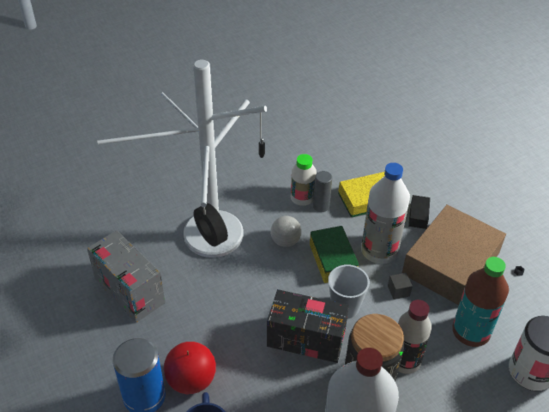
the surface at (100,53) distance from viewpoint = 6 feet
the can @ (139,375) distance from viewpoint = 3 feet
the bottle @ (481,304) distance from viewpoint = 4 feet
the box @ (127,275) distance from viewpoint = 4 feet
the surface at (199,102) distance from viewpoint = 4 feet
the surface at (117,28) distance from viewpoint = 6 feet
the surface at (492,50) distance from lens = 6 feet
